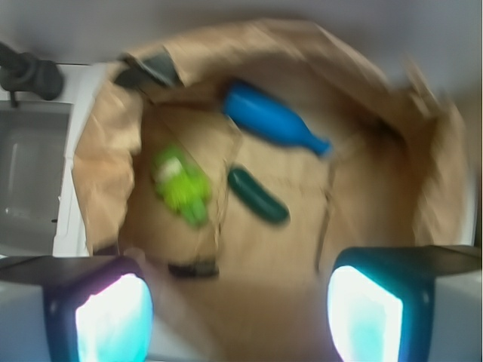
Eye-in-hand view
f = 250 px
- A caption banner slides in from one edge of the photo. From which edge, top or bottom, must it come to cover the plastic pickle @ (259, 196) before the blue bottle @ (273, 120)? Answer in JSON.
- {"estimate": "bottom"}
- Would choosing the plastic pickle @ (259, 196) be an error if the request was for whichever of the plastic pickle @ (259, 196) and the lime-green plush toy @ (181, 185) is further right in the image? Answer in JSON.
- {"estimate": "no"}
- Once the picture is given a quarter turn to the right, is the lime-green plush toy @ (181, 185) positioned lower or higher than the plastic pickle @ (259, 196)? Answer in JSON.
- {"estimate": "higher"}
